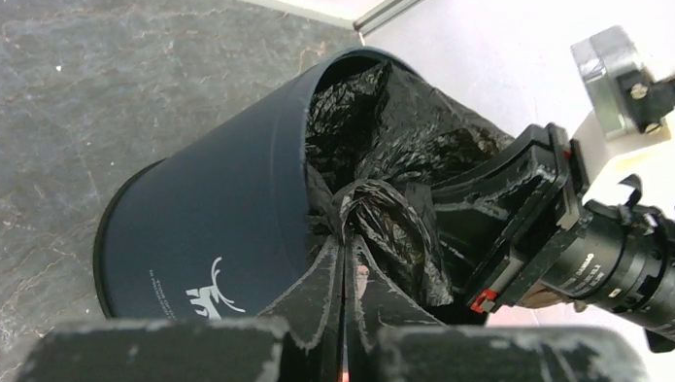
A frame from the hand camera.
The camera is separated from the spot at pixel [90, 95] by 402mm.
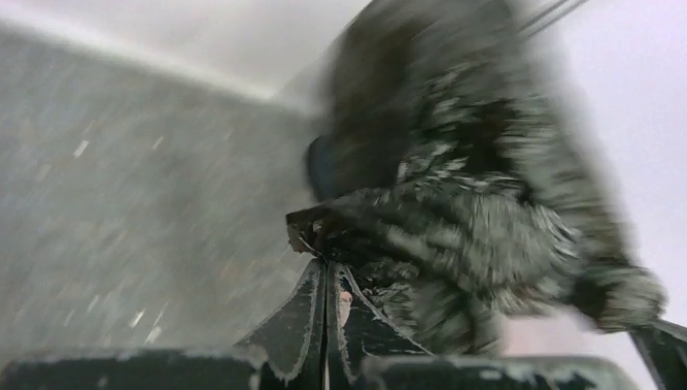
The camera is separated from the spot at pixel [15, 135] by 446mm.
